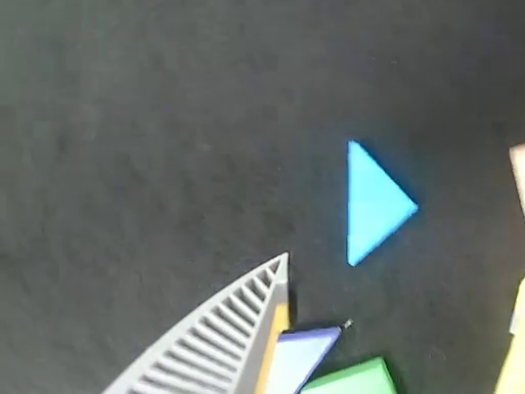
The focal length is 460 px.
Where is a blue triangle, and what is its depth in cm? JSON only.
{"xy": [376, 206], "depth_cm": 17.8}
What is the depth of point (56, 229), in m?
0.204
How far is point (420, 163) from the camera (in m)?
0.177
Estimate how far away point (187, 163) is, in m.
0.192
